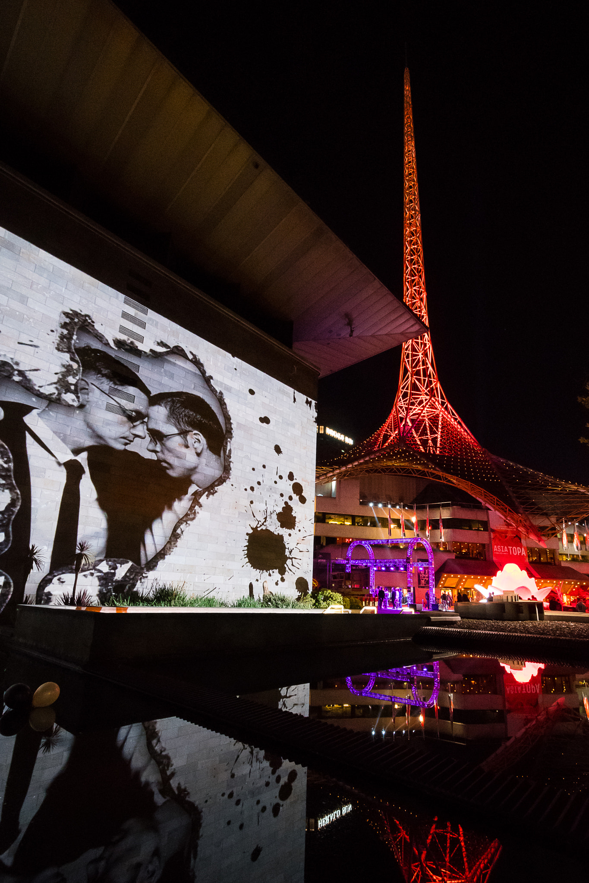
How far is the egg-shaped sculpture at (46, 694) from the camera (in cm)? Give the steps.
Endpoints: (33, 694), (59, 694)
Real size ≈ 23.3 cm
Size in the image = 59 − 33 = 26 px
Focal length ≈ 480 px
Distance from the camera = focal length × real size ÷ size in the image = 480 × 23.3 ÷ 26 = 430.2 cm
